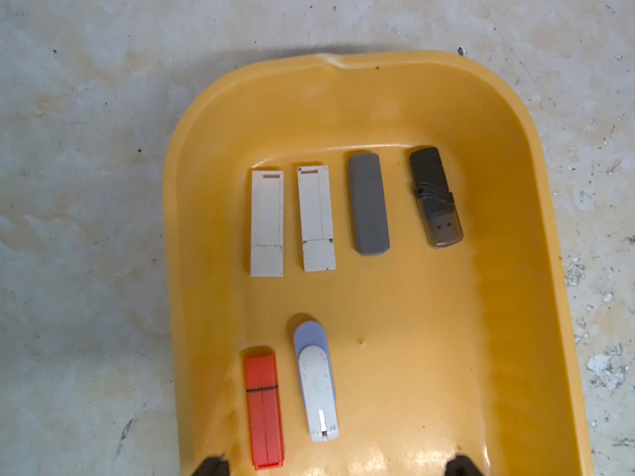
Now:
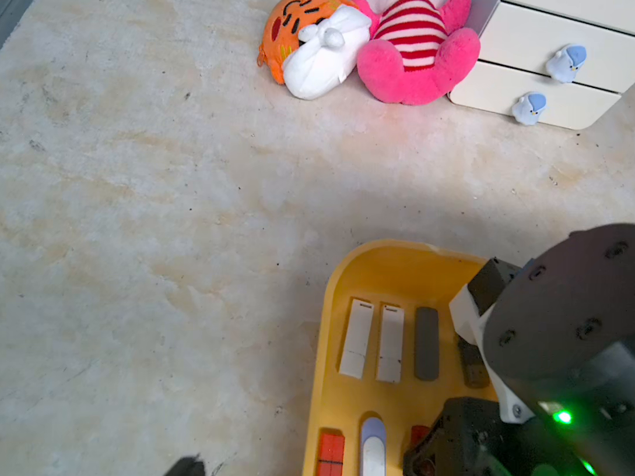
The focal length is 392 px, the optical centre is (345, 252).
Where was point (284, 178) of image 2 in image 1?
[116, 15]
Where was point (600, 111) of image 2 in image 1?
out of view
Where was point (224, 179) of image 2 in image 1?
[28, 43]
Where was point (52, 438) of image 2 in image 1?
out of view
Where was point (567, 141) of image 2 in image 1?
out of view
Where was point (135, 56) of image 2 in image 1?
out of view
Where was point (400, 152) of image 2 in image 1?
out of view
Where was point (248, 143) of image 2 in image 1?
out of view
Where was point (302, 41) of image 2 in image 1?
out of view
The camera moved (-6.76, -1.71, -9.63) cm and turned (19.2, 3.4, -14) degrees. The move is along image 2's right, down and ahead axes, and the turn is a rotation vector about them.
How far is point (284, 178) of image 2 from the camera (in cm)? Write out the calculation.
In image 1: (116, 15)
Lens distortion: small, but non-square pixels can throw off triangulation
Depth by eye ≈ 35.6 cm
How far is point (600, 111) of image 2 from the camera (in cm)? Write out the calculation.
In image 1: out of view, so can't triangulate
Depth by eye ≈ 43.1 cm
